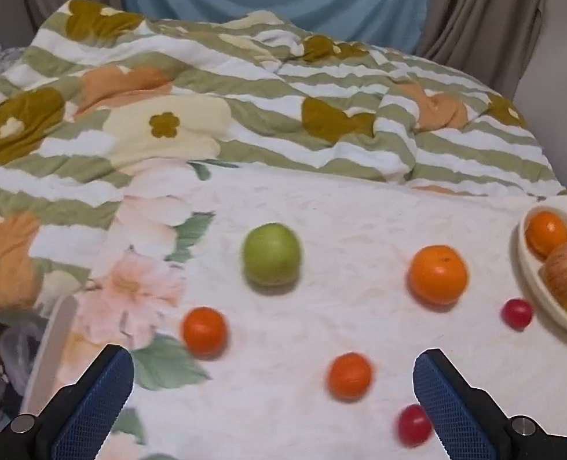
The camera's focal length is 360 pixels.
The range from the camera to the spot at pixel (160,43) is 31.1 in.
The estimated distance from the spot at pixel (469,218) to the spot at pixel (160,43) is 32.1 in.
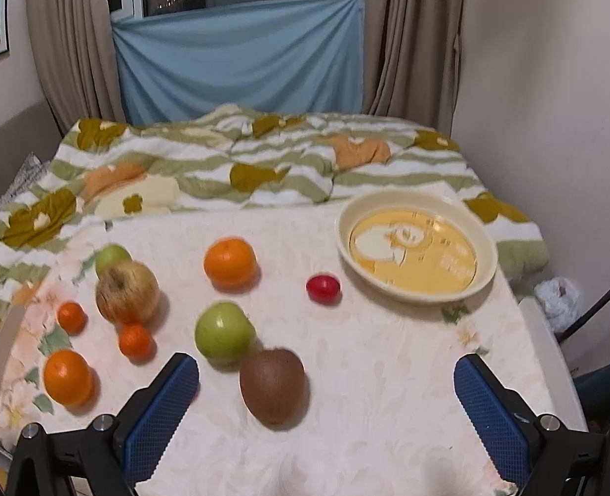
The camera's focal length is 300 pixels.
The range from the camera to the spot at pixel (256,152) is 40.5 in.
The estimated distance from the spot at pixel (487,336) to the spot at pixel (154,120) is 70.9 in.
